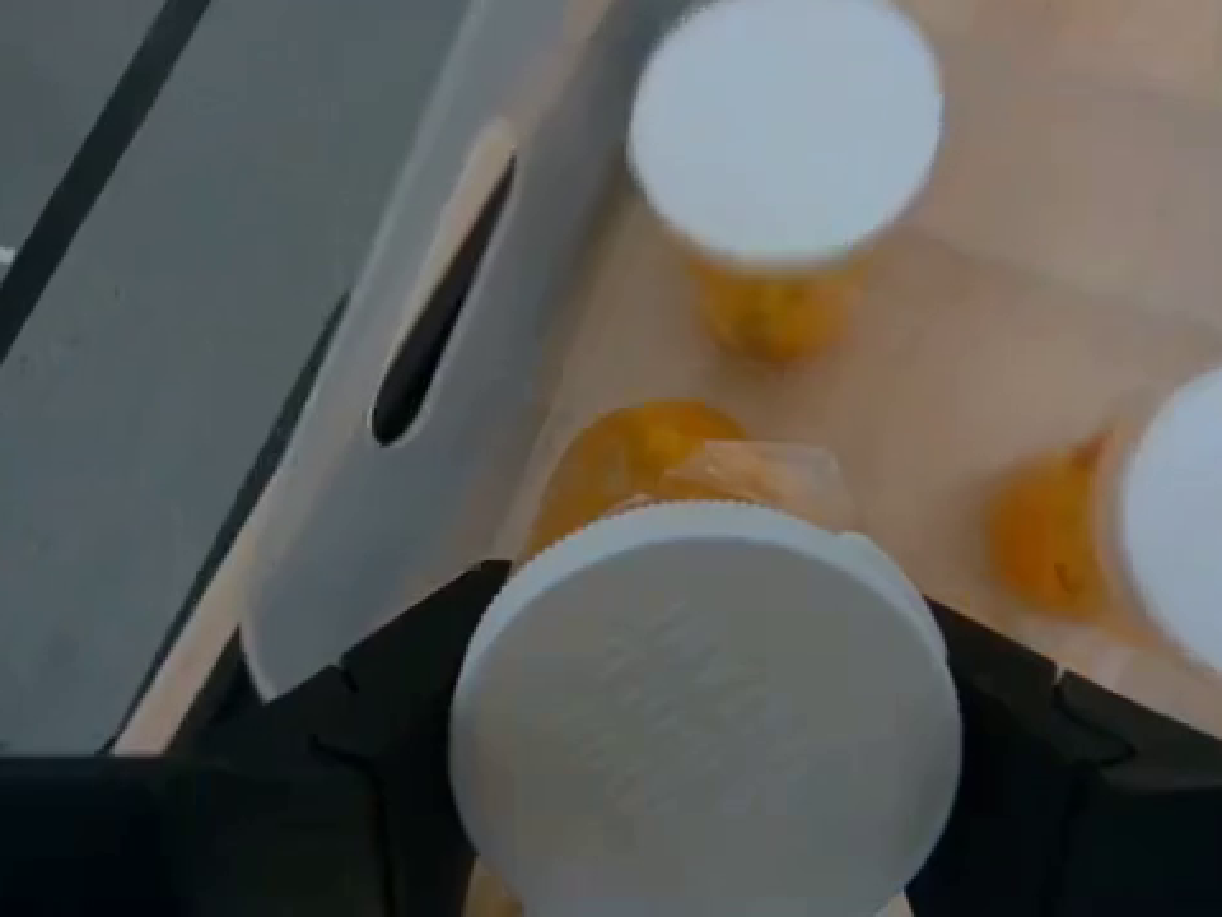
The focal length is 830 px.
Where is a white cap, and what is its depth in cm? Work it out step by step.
Location: (701, 719)
Edges: (451, 709), (958, 709)
Size in the image = 958 − 451 = 507 px
Actual size ≈ 4.2 cm
Distance from the camera = focal length × actual size ÷ size in the image = 830 × 4.2 ÷ 507 = 6.9 cm
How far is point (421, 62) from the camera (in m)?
1.167
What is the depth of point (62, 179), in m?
1.248
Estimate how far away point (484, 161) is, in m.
0.132
